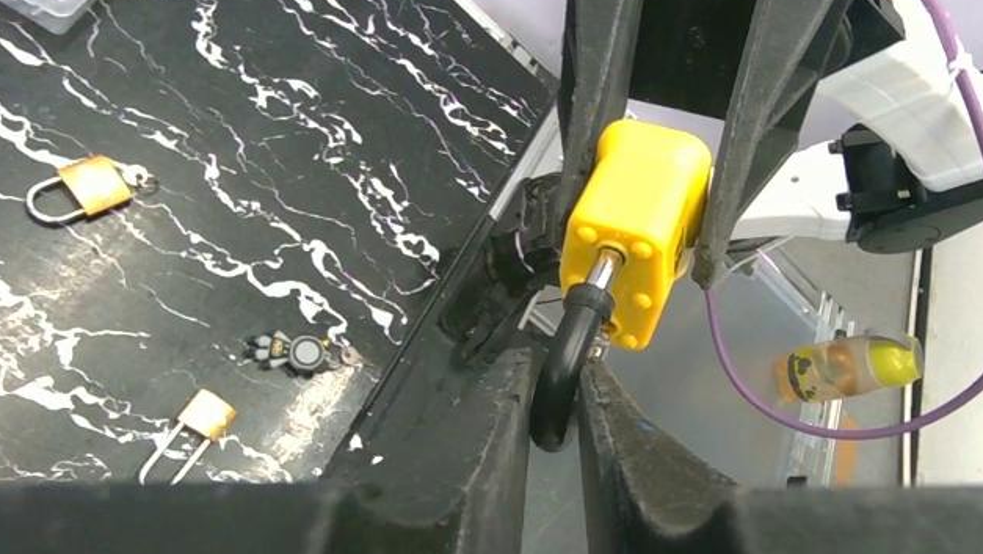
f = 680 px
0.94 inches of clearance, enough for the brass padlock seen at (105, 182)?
no

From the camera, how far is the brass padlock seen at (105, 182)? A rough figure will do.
18 inches or so.

